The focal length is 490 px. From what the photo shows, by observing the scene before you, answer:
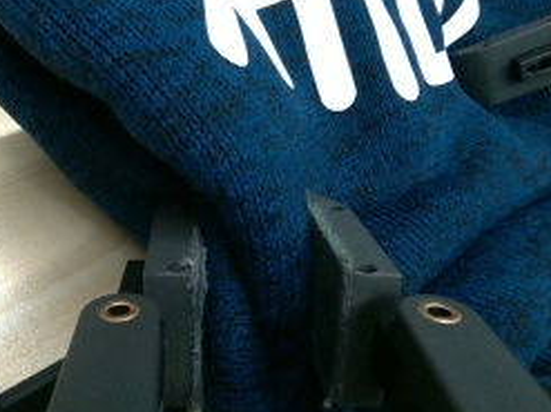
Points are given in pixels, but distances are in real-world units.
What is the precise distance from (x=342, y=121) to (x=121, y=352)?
3.58 inches

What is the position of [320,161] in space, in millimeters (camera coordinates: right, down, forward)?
(10, -11, 119)

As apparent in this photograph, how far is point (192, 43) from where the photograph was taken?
3.29 inches

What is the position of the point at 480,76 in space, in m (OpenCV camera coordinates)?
(0.073, -0.047, 0.187)

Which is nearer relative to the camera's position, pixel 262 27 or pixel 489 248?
pixel 262 27

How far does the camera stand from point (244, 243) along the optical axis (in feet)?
0.286

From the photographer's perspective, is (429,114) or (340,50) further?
(429,114)

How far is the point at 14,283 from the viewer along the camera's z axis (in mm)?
109

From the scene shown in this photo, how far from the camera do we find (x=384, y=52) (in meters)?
0.143

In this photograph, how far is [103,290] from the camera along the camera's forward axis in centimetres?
11.8

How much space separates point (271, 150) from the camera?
8.9 cm

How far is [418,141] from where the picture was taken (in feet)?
0.490

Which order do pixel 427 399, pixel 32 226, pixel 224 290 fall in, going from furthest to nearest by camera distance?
pixel 32 226 → pixel 224 290 → pixel 427 399

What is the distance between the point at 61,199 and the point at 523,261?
0.125 meters

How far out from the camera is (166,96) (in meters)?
0.078

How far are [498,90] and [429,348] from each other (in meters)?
0.151

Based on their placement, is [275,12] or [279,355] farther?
[275,12]

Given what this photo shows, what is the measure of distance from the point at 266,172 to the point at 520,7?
0.163 metres

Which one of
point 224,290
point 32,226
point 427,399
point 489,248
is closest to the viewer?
point 427,399

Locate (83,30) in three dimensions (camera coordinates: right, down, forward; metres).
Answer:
(-0.030, -0.028, 0.073)

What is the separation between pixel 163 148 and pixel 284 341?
0.042 meters

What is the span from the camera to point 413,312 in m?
0.071
